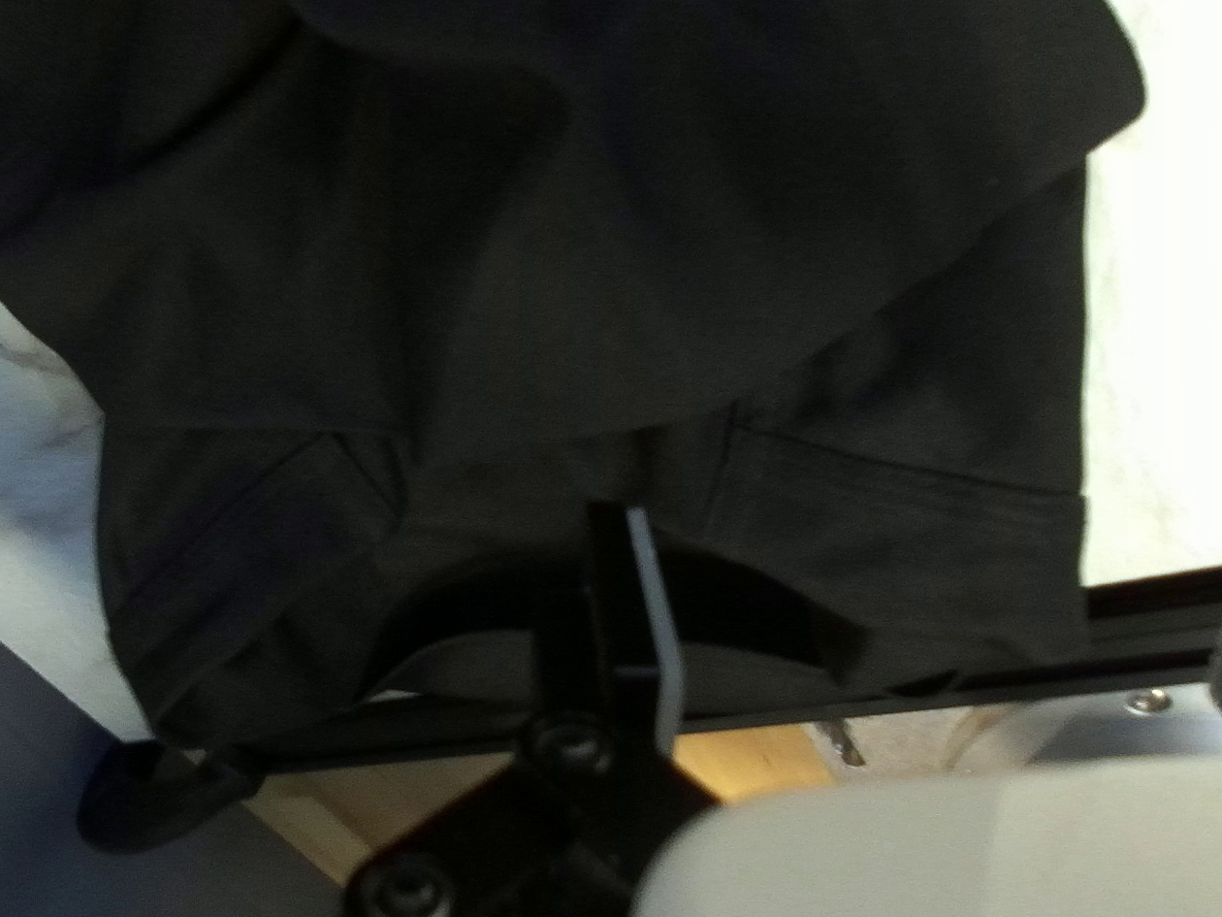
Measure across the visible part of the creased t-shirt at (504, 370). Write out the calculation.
Real size ≈ 19.6 cm
Edges: (77, 370), (1077, 370)
Apparent size = 1077 - 77 = 1000 px
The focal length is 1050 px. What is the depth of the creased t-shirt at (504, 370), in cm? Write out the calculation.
Distance from the camera = focal length * real size / apparent size = 1050 * 19.6 / 1000 = 20.6 cm
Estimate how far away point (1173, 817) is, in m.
0.07
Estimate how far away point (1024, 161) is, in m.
0.16
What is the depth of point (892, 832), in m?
0.07
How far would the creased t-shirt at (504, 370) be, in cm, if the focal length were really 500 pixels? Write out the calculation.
Distance from the camera = focal length * real size / apparent size = 500 * 19.6 / 1000 = 9.8 cm
